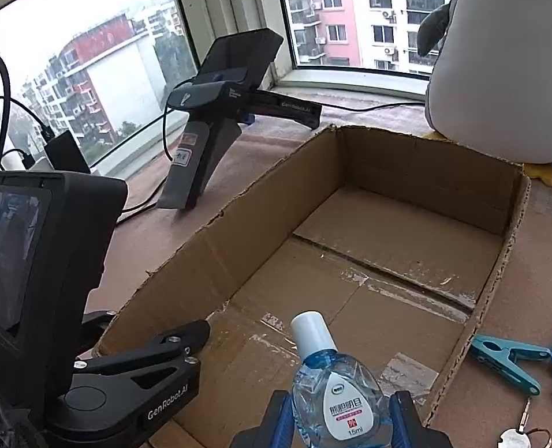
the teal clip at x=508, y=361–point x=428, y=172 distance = 15.6 centimetres.
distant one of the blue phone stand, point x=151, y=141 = No blue phone stand in view.
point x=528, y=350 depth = 16.0 centimetres.
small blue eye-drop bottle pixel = x=338, y=405
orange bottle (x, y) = No orange bottle in view.
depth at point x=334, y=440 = 9.2 centimetres.
